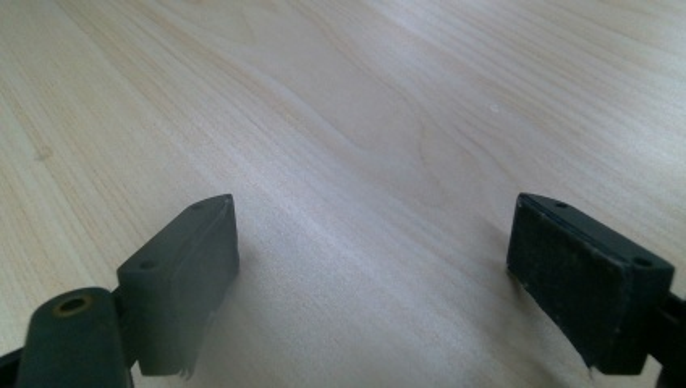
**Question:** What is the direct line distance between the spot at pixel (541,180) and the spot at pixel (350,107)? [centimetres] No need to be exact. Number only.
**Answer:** 7

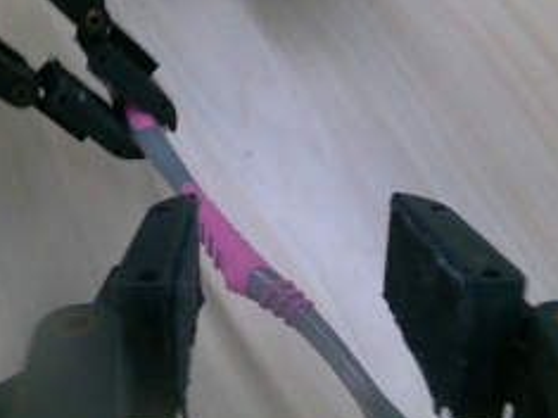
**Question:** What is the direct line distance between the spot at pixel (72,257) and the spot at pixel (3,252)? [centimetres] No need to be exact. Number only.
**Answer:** 3

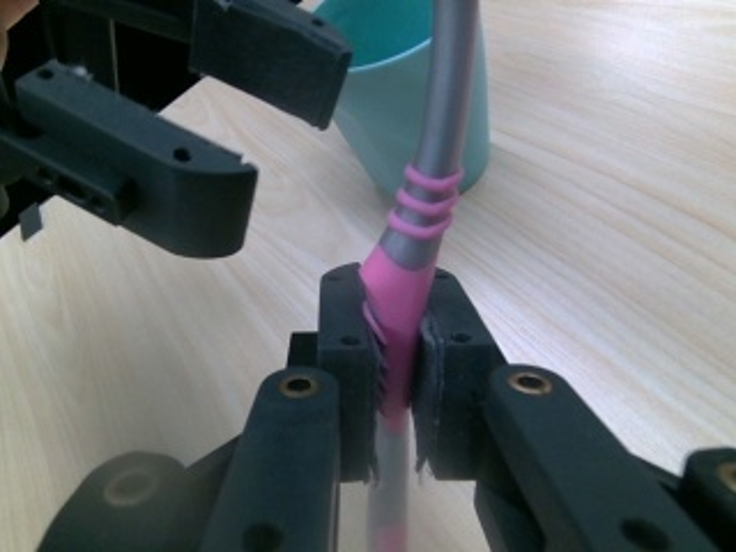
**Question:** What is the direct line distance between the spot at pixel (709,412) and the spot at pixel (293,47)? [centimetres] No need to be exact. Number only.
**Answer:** 19

